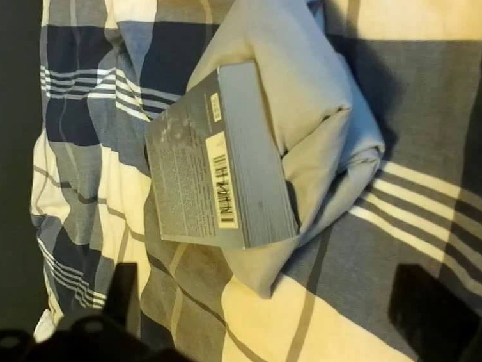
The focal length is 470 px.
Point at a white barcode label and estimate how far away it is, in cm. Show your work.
Pixel: (214, 143)
Edges: (214, 134), (228, 227)
Size in the image = √((228 - 214)² + (227 - 134)²) = 94 px
Physical size ≈ 5.7 cm
Depth = focal length × physical size / size in the image = 470 × 5.7 / 94 = 28.5 cm
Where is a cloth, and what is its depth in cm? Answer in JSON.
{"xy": [328, 139], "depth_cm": 23.3}
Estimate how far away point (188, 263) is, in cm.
43.1
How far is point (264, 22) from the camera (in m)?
0.258
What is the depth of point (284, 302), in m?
0.333
